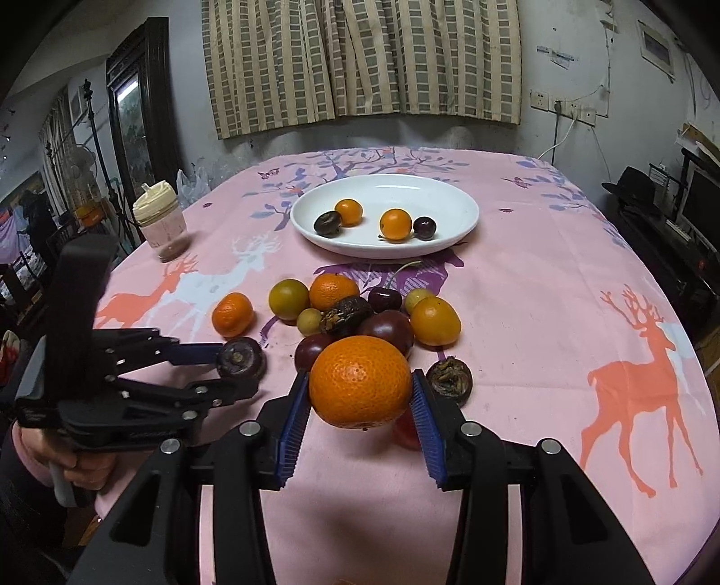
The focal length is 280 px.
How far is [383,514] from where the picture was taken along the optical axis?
123 millimetres

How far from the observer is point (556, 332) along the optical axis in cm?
20.5

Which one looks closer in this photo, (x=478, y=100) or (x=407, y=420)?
(x=407, y=420)

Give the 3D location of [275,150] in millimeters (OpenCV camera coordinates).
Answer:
(-442, -800, 1213)

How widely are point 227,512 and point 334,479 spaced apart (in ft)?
0.387

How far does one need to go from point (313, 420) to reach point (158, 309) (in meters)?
0.262

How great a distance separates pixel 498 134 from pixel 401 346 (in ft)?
3.935

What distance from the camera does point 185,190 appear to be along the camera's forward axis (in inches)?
45.01

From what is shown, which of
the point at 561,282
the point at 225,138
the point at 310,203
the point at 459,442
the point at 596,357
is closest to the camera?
the point at 459,442

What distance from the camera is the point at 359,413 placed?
101mm

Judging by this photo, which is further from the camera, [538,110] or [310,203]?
[538,110]

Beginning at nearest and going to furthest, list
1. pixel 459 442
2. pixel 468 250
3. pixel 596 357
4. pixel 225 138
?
pixel 459 442 → pixel 596 357 → pixel 468 250 → pixel 225 138

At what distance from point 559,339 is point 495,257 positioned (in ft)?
0.430

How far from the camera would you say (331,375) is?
106mm

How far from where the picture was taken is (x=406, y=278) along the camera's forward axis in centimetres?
28.1

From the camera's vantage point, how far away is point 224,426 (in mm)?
175

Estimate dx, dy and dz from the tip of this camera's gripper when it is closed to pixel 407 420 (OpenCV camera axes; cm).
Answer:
(2.5, 2.9, 2.0)

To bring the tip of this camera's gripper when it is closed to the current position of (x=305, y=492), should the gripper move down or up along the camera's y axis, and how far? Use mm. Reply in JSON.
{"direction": "down", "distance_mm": 73}

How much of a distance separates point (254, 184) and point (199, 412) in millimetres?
613

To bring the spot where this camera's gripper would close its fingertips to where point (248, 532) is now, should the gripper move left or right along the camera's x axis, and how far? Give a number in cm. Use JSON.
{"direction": "left", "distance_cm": 2.4}

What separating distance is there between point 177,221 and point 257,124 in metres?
1.034

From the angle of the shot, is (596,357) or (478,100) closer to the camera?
(596,357)

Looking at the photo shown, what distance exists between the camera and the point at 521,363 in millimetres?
189

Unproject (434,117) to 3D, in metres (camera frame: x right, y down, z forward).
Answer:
(0.309, -0.810, 0.957)

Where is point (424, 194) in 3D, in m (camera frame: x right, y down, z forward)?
(0.102, -0.184, 0.420)

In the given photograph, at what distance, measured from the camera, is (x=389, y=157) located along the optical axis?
0.637 metres

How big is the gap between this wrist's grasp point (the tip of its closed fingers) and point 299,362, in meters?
0.073
